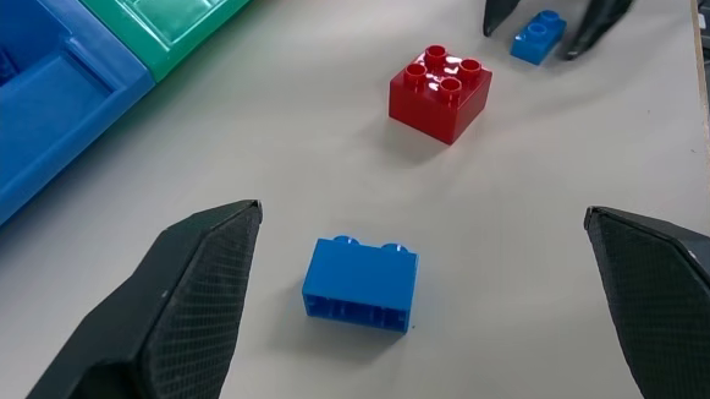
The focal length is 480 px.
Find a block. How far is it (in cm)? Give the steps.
Position in the image: (362, 285)
Opposite edges: (306, 272), (413, 291)
Size in pixels = √((413 - 306)² + (291 - 272)²) = 109 px
Physical size ≈ 3.2 cm
Depth = focal length · physical size / size in pixels = 480 · 3.2 / 109 = 14.1 cm
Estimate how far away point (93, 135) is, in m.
0.164
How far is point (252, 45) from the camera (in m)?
0.241
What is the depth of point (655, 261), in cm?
7.7
